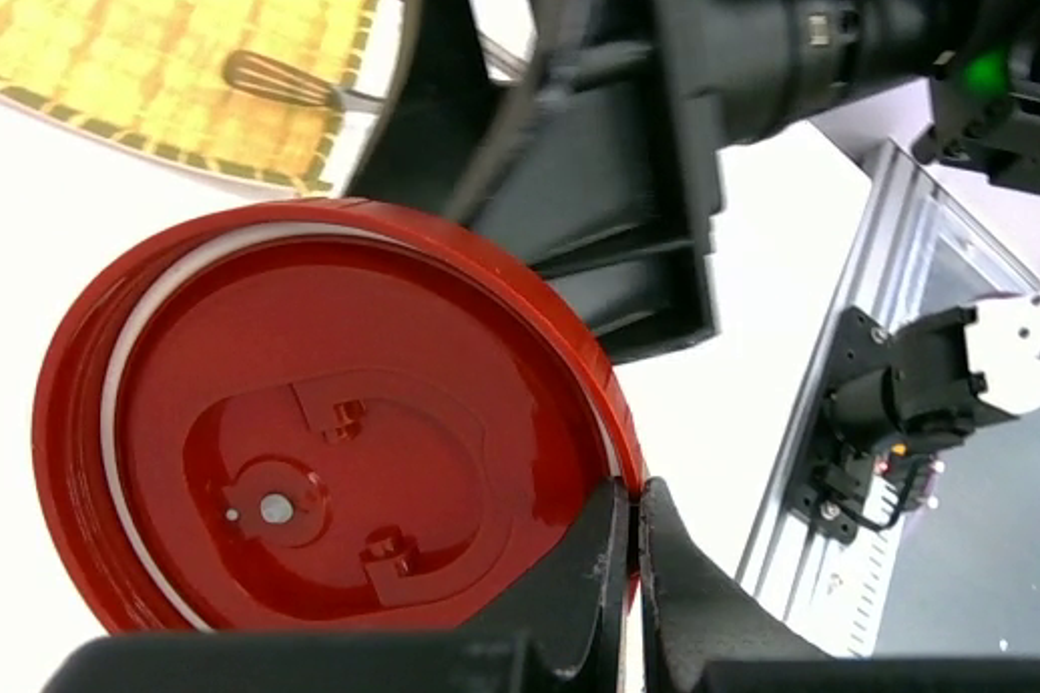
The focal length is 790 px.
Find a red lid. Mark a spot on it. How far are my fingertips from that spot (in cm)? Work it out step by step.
Where the fingertips would meet: at (629, 498), depth ~ 14.9 cm
Red lid: at (322, 414), depth ~ 15.1 cm
Forward = object depth - fingertip depth = 15.1 - 14.9 = 0.2 cm
Right of the fingertips ~ -5.9 cm
Down from the fingertips ~ -1.6 cm
Distance = sqrt(forward**2 + right**2 + down**2) = sqrt(0.2**2 + (-5.9)**2 + (-1.6)**2) = 6.1 cm
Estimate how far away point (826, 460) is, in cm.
60.4
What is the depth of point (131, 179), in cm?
41.0
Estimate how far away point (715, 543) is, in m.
0.545
